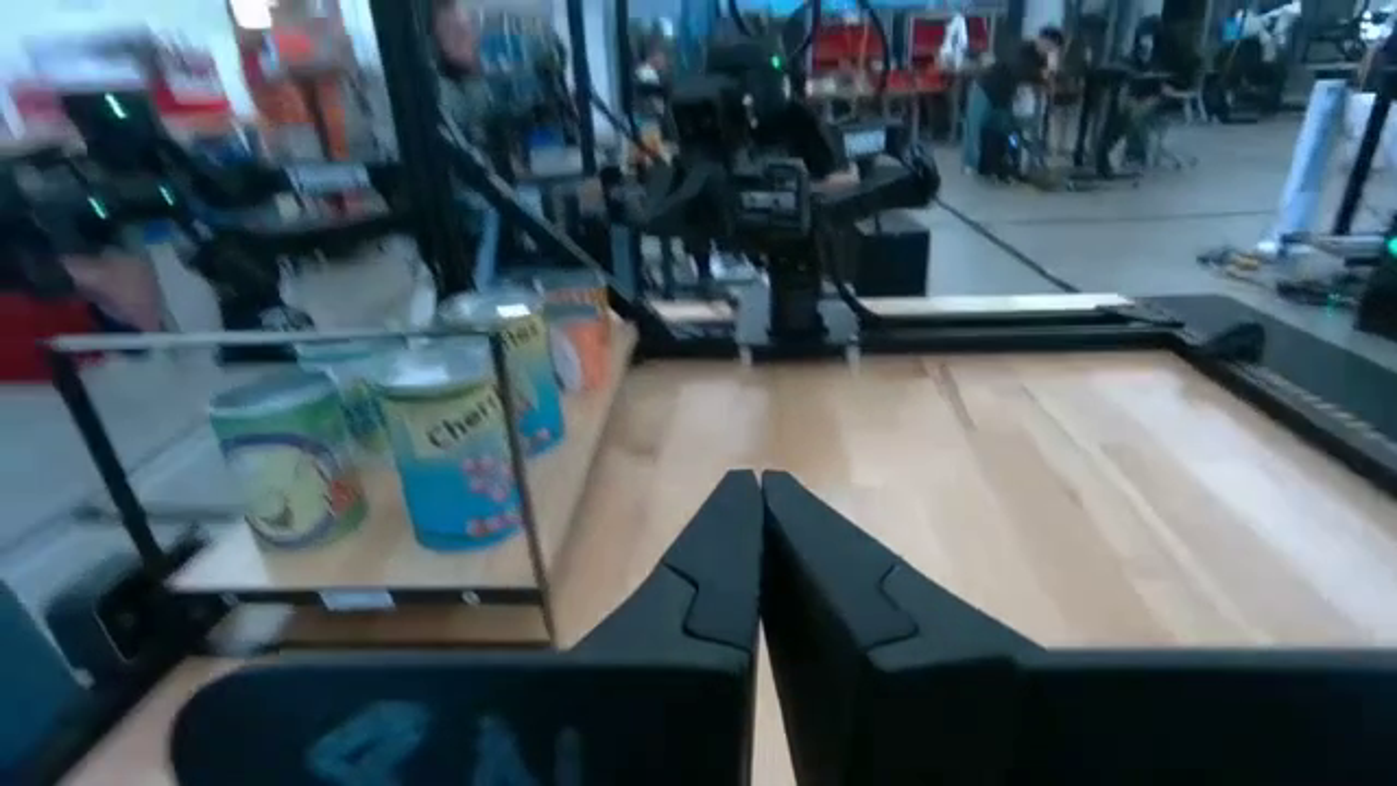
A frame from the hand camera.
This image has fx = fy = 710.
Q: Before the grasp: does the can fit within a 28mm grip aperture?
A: no
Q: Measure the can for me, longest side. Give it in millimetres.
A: 112
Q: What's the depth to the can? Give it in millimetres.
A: 356
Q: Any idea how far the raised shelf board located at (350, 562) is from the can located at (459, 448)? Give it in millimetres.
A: 94
